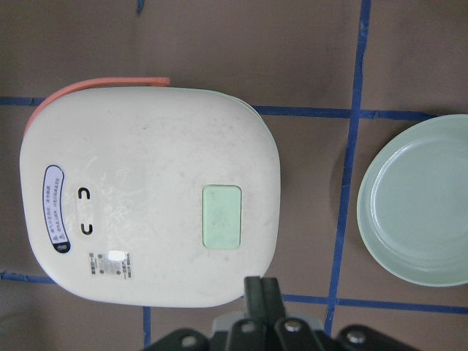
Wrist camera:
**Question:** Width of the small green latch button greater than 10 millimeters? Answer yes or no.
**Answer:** yes

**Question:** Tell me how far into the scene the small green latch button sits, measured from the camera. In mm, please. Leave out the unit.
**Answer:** 223

